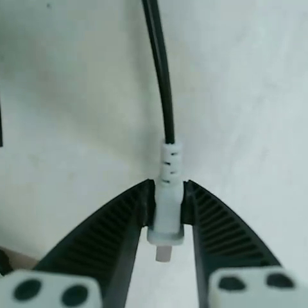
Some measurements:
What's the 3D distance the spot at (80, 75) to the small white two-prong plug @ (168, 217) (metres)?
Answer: Roughly 0.068 m
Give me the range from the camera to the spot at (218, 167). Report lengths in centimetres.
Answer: Roughly 12.4 cm
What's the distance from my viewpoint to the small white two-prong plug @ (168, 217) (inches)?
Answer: Roughly 4.9 in
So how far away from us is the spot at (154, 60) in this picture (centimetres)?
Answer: Roughly 9.9 cm
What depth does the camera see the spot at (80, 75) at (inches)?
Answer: Roughly 4.5 in
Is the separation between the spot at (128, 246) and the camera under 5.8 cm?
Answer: No
